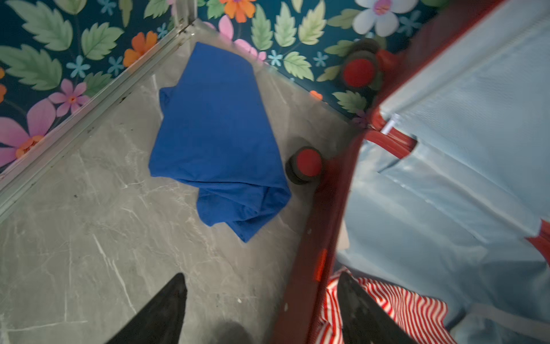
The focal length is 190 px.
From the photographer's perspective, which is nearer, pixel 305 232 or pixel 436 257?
pixel 305 232

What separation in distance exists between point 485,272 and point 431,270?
13.1cm

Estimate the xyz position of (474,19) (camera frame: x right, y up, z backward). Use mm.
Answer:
(204, 140, -187)

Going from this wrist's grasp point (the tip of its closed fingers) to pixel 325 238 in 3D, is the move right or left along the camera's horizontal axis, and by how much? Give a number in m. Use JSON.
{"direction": "right", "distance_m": 0.069}

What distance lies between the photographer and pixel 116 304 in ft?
0.755

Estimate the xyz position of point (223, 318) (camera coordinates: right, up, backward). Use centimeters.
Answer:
(-5.5, -18.0, -25.6)

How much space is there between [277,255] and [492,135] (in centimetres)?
34.6

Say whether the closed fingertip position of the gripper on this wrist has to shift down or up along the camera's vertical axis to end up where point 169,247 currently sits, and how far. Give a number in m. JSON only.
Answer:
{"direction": "down", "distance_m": 0.044}

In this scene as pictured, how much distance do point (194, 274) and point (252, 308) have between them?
0.093 metres

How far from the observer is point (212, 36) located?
1.400ft

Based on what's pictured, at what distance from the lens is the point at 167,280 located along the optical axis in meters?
0.252

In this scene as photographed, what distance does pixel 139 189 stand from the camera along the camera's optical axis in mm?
279

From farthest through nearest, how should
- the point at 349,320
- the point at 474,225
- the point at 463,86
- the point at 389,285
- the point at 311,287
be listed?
1. the point at 474,225
2. the point at 389,285
3. the point at 463,86
4. the point at 311,287
5. the point at 349,320

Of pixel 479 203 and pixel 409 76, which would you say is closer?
pixel 409 76

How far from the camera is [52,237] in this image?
0.766ft

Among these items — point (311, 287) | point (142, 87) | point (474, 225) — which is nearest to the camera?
point (311, 287)

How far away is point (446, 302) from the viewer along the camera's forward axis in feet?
1.087

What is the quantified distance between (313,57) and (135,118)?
360 mm

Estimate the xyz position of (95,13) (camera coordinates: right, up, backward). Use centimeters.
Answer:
(-25.6, 23.0, -29.2)

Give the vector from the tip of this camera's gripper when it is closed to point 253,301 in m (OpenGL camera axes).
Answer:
(-0.014, -0.118, -0.180)

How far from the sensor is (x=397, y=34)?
32.7 centimetres

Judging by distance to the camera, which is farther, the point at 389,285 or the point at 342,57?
the point at 342,57

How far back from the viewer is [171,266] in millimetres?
258

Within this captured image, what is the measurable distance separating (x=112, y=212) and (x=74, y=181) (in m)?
0.064

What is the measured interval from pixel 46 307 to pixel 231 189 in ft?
0.781

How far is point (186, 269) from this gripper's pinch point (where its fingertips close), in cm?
21.2

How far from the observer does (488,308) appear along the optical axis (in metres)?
0.334
